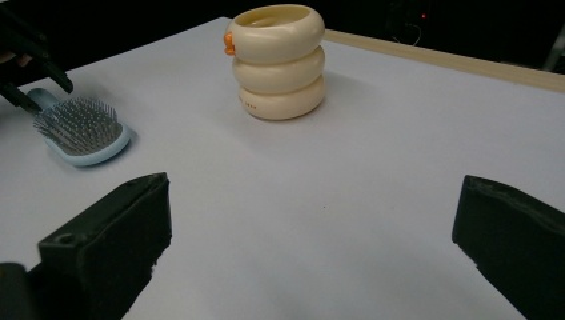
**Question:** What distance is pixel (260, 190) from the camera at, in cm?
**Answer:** approximately 25.0 cm

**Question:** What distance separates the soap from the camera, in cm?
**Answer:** not in the image

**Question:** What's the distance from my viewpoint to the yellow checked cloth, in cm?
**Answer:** not in view

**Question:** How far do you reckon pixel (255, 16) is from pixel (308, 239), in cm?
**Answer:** approximately 24.7 cm

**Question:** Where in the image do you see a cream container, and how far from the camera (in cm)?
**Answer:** (277, 60), 27.6 cm

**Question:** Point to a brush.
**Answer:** (83, 134)

